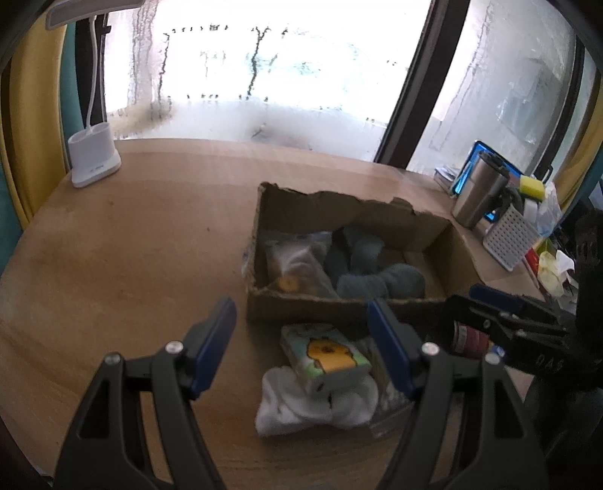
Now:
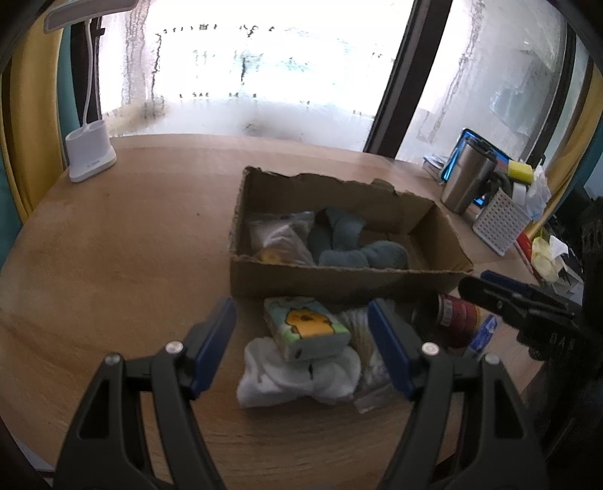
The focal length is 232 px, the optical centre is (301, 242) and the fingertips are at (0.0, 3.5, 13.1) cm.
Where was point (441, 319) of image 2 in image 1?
[455, 346]
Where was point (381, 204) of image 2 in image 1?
[399, 223]
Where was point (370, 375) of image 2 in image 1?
[386, 401]
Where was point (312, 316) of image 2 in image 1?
[333, 347]
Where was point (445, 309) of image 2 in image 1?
[460, 336]
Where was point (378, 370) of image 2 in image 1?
[394, 396]
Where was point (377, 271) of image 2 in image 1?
[398, 302]
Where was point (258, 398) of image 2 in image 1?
[277, 428]
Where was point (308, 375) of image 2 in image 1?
[327, 404]
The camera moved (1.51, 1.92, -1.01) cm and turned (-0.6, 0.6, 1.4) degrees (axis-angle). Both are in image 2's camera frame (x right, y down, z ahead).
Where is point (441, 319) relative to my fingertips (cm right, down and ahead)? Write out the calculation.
Match in image 1: (455, 346)
Lens distortion: too large to triangulate
Depth by eye ≈ 17.9 cm
Right of the camera ≈ 13.1 cm
Down from the camera ≈ 7.2 cm
From the fingertips = (right, down, depth) - fingertips = (13.1, 7.2, 17.9) - (0.0, 3.5, 13.1) = (13.1, 3.7, 4.8) cm
If I closed now, would that point be between the fingertips? no
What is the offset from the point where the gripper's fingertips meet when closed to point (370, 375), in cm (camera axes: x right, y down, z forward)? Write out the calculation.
Match in image 1: (386, 401)
Lens distortion: too large to triangulate
Depth by eye ≈ 15.7 cm
Right of the camera ≈ 5.6 cm
Down from the camera ≈ 10.6 cm
From the fingertips = (right, down, depth) - fingertips = (5.6, 10.6, 15.7) - (0.0, 3.5, 13.1) = (5.6, 7.1, 2.6) cm
If I closed now, would that point be between the fingertips? no
